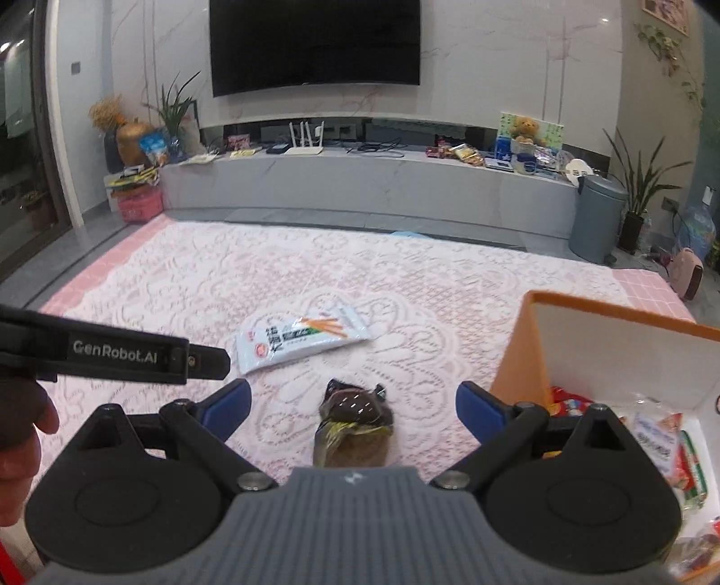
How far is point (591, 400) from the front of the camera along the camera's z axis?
0.27m

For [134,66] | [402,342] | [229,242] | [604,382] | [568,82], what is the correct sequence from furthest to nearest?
[134,66] → [568,82] → [229,242] → [402,342] → [604,382]

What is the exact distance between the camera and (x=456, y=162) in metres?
1.56

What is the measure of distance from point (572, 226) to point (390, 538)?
1.85 meters

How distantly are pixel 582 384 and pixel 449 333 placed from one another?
15.7 cm

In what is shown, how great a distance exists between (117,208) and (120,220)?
0.20m

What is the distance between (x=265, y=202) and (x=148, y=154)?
38.29 inches

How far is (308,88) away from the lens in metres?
1.62

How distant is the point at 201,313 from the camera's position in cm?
40.0

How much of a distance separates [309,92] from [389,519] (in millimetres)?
2027

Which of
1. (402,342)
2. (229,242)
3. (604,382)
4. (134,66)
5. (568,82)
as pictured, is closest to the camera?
(604,382)

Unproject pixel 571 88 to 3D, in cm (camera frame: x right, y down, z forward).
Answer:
(118.2, -117.6, 127.1)

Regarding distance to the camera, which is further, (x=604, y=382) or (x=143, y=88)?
(x=143, y=88)

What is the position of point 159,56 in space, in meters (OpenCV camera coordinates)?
(-1.319, -1.672, 1.524)

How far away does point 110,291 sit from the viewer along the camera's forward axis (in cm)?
45.1

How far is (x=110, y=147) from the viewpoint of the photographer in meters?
1.83

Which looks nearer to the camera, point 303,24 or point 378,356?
point 378,356

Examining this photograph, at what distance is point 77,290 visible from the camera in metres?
0.46

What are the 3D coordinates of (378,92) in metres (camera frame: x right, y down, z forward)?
(0.128, -1.145, 1.572)

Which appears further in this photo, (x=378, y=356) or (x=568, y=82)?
(x=568, y=82)

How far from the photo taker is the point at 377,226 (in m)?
1.60

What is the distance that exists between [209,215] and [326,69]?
1.07 meters

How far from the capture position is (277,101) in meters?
1.70
